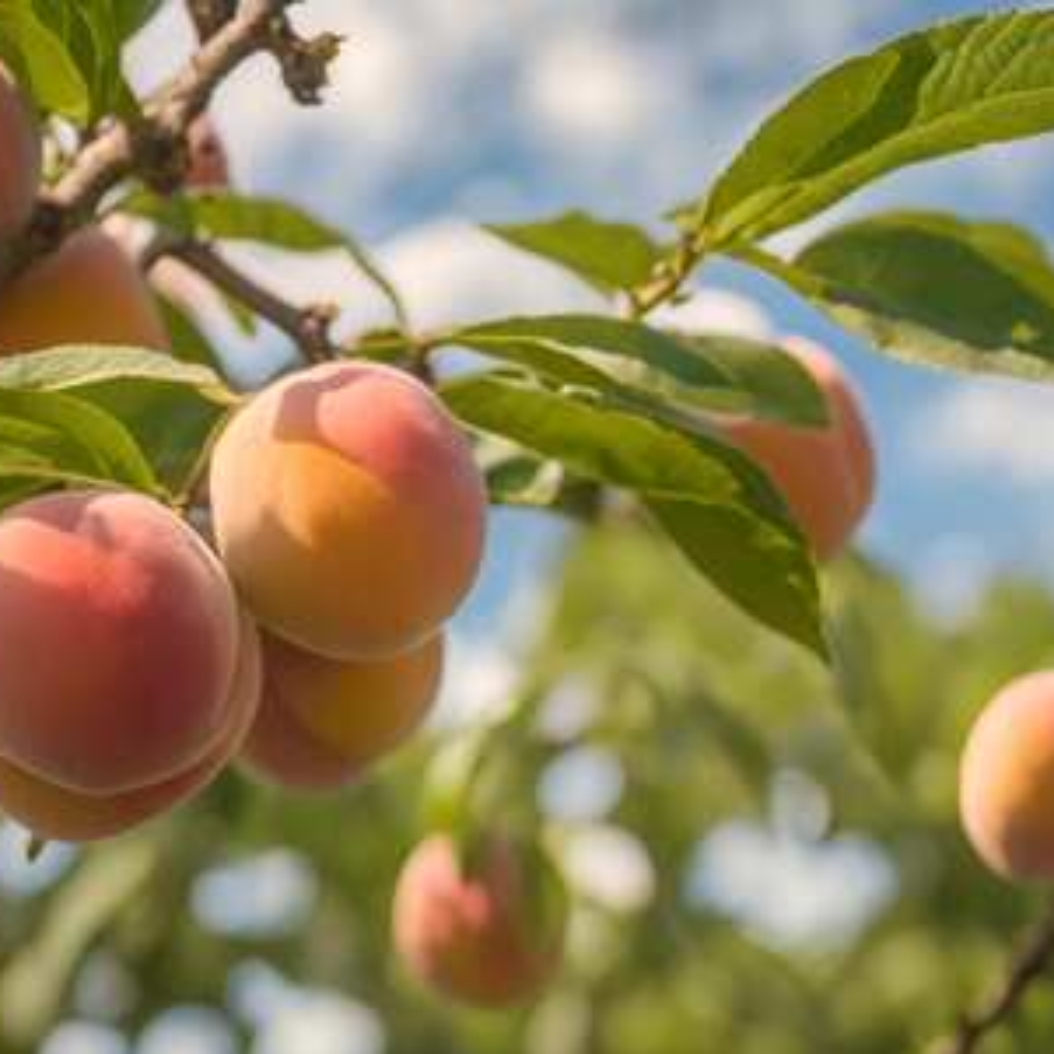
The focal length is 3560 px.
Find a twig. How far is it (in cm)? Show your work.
Pixel: (253, 295)
Endpoints: (162, 239), (334, 344)
Size in the image = √((334 − 162)² + (344 − 239)²) = 202 px
Actual size ≈ 4.7 cm
Distance from the camera = focal length × actual size / size in the image = 3560 × 4.7 / 202 = 82.8 cm
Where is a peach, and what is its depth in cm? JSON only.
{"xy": [120, 807], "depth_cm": 77.4}
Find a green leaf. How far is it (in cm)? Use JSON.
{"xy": [975, 306], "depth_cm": 84.1}
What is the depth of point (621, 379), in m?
0.77
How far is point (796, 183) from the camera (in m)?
0.82
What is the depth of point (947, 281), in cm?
84.6
